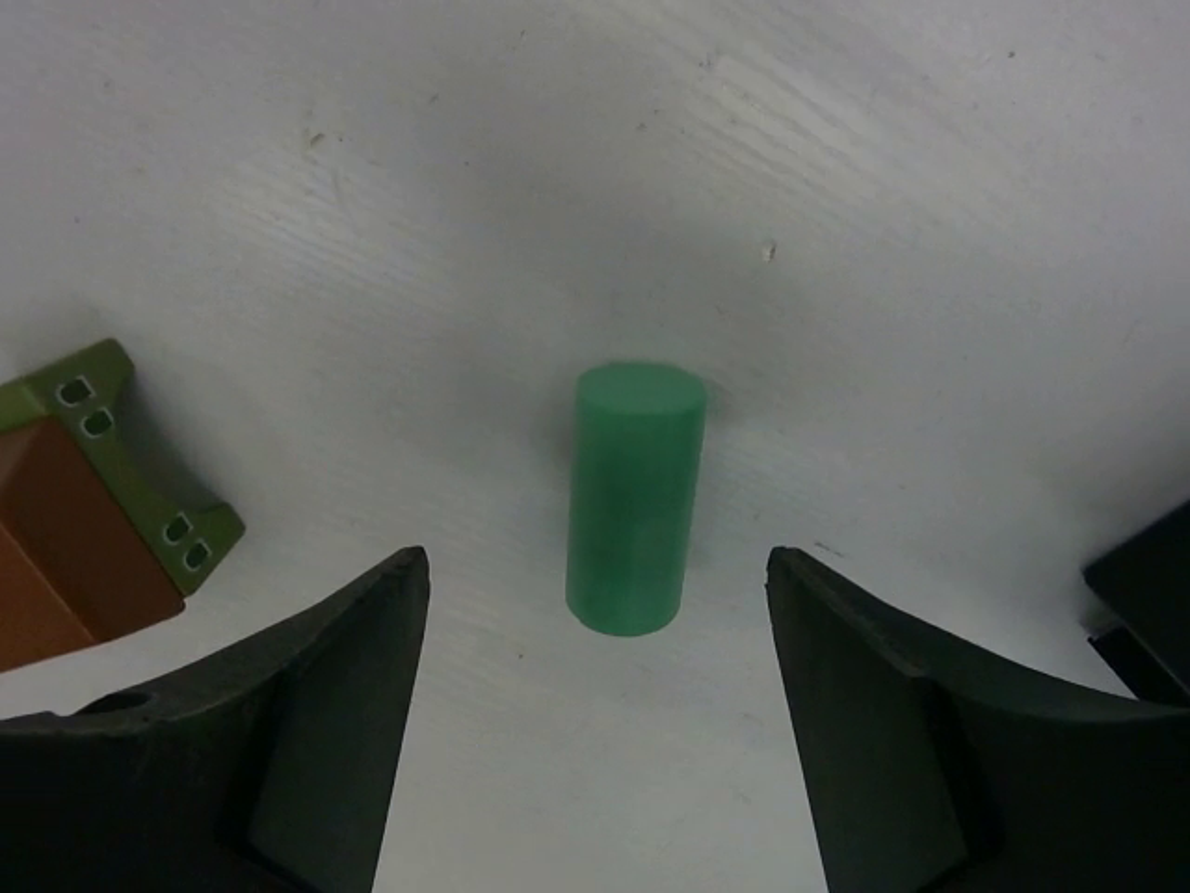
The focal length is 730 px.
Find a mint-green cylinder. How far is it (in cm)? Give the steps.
Location: (634, 501)
Edges: (629, 634), (643, 361)
Apparent size = √((643 - 629)² + (634 - 361)²) = 273 px
Real size ≈ 6.3 cm
Distance from the camera = focal length · real size / apparent size = 730 · 6.3 / 273 = 16.8 cm
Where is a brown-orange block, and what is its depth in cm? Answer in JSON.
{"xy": [67, 544], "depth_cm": 14.7}
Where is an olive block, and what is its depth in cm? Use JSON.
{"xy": [116, 451], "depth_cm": 16.1}
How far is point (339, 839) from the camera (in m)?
0.097
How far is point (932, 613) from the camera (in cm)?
19.5
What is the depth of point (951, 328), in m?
0.160
